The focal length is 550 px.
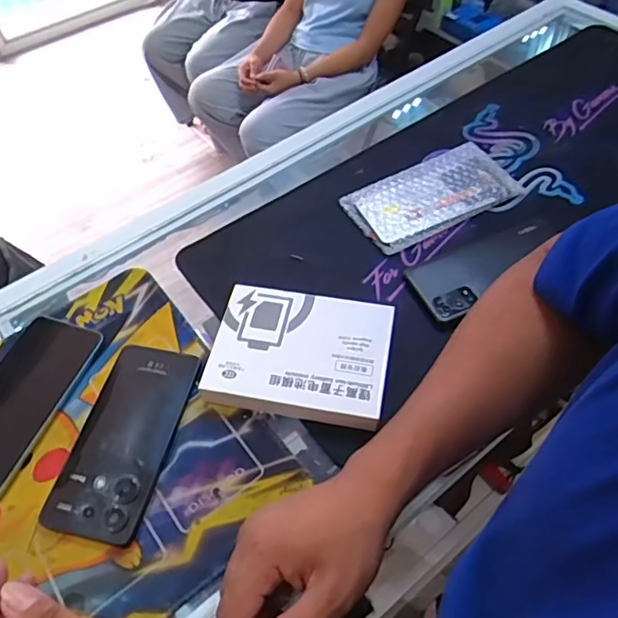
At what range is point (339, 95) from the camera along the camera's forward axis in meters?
1.648

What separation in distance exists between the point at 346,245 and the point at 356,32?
1.367 meters

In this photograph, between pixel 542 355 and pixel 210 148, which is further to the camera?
pixel 210 148

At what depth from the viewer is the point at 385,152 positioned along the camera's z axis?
2.094 feet

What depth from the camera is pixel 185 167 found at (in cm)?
229.7

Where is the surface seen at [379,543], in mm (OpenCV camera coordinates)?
(44, 148, 350)

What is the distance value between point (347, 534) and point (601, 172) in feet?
1.610

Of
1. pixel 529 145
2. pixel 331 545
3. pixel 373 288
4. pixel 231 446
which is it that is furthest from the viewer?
pixel 529 145

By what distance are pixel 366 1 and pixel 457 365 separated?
1488 mm

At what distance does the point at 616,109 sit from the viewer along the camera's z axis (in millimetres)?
660

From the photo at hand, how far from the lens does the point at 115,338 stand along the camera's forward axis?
51.1cm

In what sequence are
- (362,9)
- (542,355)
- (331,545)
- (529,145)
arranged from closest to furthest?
(331,545), (542,355), (529,145), (362,9)

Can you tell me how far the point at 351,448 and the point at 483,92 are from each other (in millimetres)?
499

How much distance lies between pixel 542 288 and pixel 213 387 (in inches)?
10.42

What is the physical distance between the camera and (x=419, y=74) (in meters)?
0.717

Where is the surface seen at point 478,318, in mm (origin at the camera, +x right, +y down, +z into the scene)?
(133, 7, 435)

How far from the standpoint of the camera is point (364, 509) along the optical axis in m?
0.356

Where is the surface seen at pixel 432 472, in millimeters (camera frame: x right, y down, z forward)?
(88, 116, 395)

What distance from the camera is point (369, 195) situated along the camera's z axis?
0.596 meters

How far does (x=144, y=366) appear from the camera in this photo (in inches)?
18.89

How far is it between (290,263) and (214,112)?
1.371 metres

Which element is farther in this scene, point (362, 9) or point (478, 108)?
point (362, 9)

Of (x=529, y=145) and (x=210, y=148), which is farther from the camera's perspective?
(x=210, y=148)
